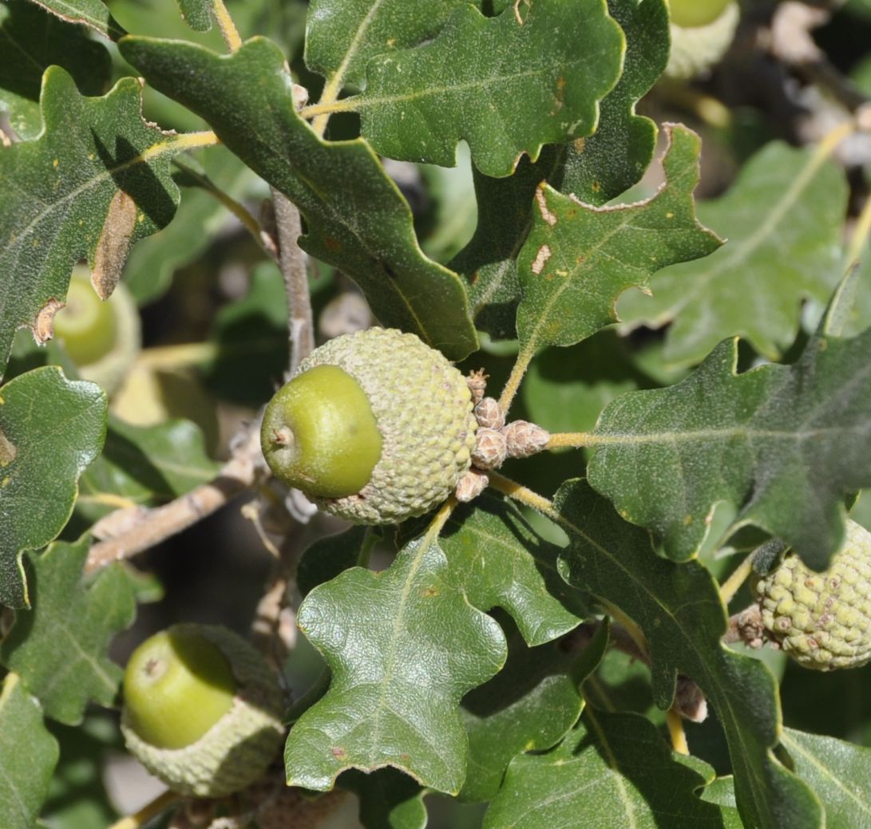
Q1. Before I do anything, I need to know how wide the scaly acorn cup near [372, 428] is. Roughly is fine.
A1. 17mm

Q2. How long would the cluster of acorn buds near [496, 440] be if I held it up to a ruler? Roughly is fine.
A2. 11mm

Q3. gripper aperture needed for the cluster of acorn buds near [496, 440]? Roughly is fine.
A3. 7mm

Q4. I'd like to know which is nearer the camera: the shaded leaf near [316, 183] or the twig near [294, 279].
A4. The shaded leaf

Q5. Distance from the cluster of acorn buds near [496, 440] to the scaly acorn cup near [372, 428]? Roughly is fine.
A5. 14mm

